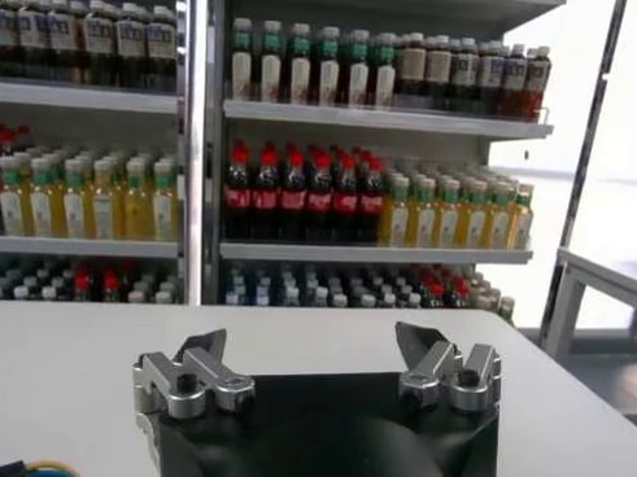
Camera-to-point at (585, 218) range? Round it.
Answer:
The depth is 200 cm.
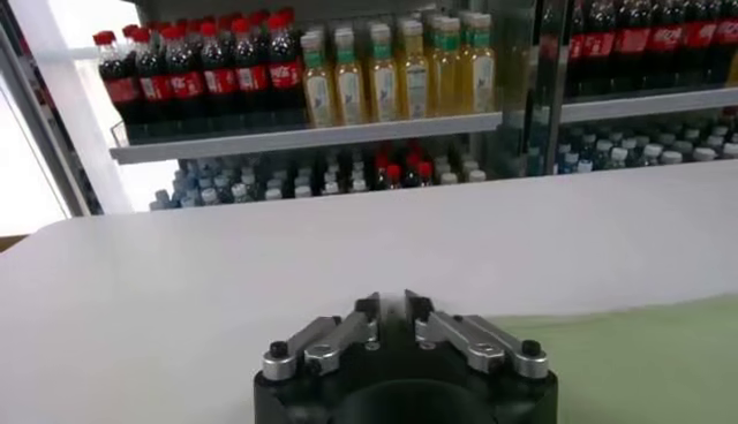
Camera-to-point at (0, 178) range? Round it.
Answer:
The depth is 140 cm.
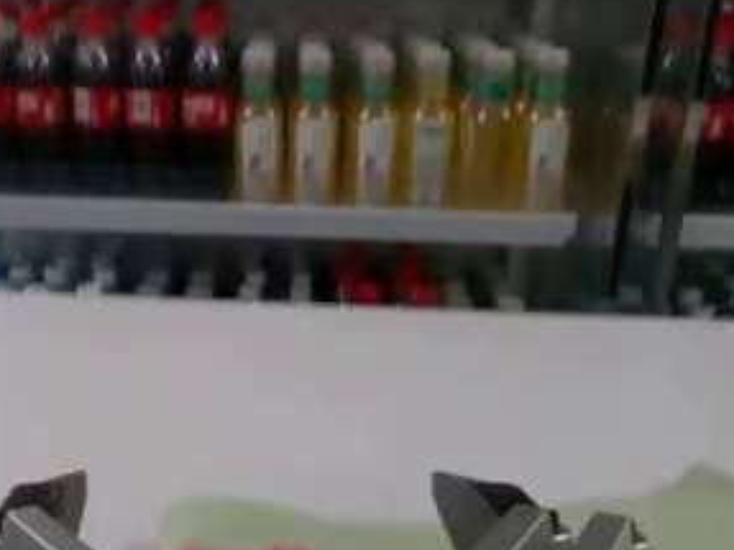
Camera-to-point at (679, 482) range? Round it.
Answer:
The depth is 41 cm.
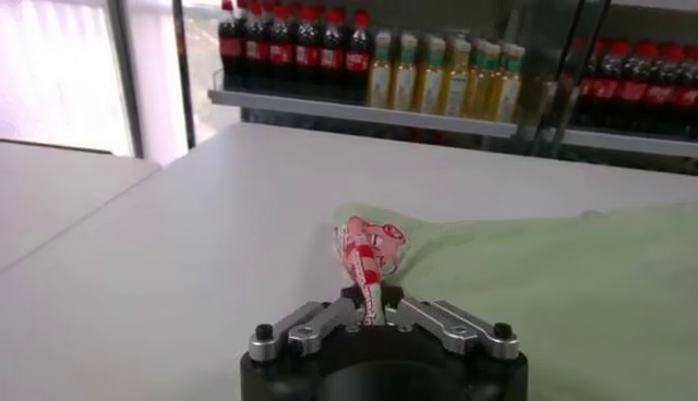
Camera-to-point at (74, 263) range? Round it.
Answer:
The depth is 24 cm.
